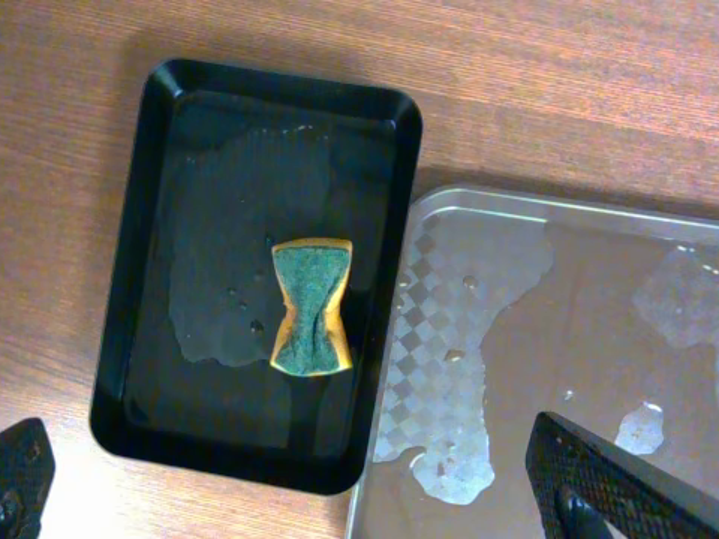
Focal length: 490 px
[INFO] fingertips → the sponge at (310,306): 9.3 inches
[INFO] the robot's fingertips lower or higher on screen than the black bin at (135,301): lower
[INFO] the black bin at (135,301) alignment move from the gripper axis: left by 4.6 inches; down by 4.1 inches
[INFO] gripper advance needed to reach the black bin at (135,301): 9.5 inches
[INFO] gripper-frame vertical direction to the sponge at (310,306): down
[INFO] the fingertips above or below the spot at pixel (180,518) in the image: above
